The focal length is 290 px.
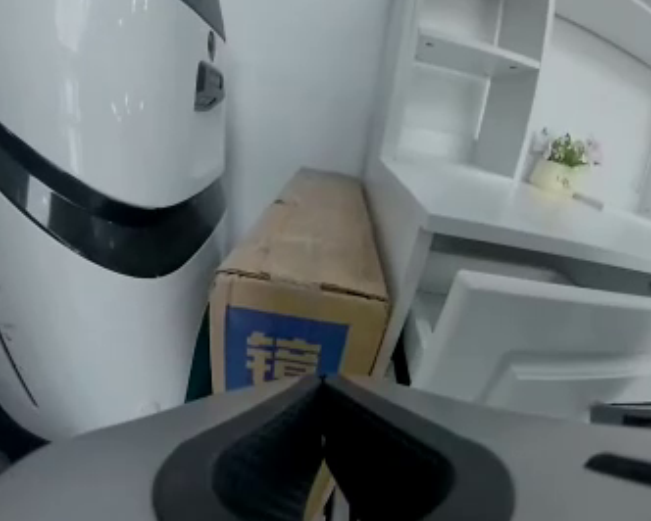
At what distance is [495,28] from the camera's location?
1.916 ft

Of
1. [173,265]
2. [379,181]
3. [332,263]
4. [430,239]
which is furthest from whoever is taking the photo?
[379,181]

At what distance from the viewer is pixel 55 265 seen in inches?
10.73

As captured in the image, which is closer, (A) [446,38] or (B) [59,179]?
(B) [59,179]

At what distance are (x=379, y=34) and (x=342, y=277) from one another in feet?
2.29

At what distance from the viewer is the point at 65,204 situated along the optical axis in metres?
0.26

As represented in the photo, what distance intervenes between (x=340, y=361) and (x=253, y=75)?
745 mm

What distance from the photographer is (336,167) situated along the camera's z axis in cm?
78.8

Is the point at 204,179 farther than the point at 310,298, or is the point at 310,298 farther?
the point at 204,179

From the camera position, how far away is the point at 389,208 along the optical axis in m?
0.36

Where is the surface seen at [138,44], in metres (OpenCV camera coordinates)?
(-0.214, -0.244, 0.253)

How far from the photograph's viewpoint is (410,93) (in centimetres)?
68.3

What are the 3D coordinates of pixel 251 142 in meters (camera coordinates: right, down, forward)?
(-0.203, -0.326, 0.764)

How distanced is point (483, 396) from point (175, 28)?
1.705 ft

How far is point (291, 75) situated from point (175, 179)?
0.49 meters

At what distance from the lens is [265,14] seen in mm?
611

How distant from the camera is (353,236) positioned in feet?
1.18

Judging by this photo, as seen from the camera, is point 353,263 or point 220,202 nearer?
point 353,263

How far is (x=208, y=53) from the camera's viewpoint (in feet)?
1.32

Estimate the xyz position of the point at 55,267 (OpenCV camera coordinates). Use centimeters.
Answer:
(-31.1, 1.4, 27.3)

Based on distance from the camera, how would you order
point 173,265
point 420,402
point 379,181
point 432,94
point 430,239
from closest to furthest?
point 420,402 < point 430,239 < point 173,265 < point 379,181 < point 432,94

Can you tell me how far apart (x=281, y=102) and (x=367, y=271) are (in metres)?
0.63

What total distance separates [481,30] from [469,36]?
0.127ft
